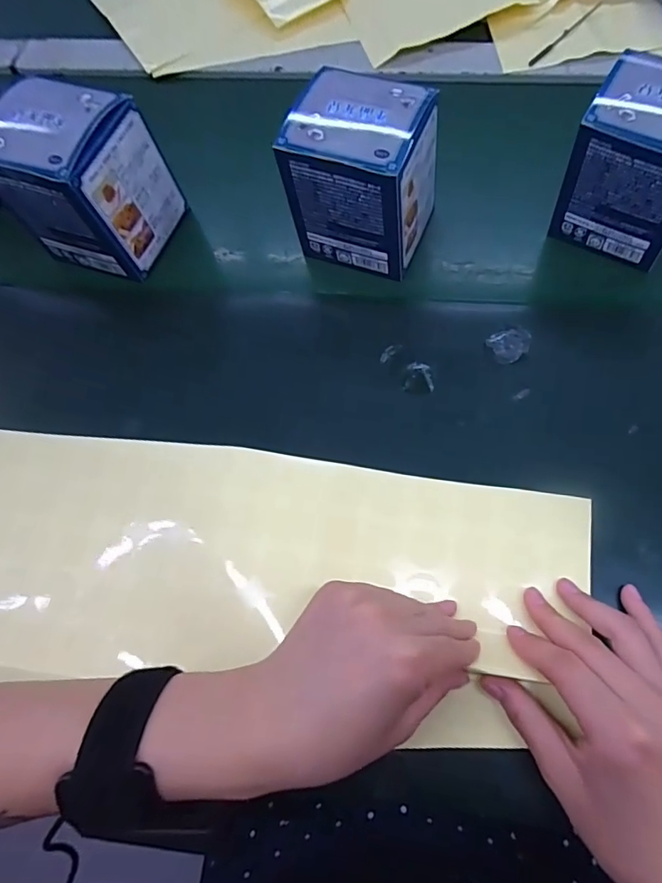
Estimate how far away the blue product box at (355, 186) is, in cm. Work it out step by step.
Edges: (357, 73), (357, 269)
Physical size: about 13.7 cm
Apparent size = 269 - 73 = 196 px
Focal length: about 500 px
Distance from the camera = focal length * physical size / apparent size = 500 * 13.7 / 196 = 34.9 cm
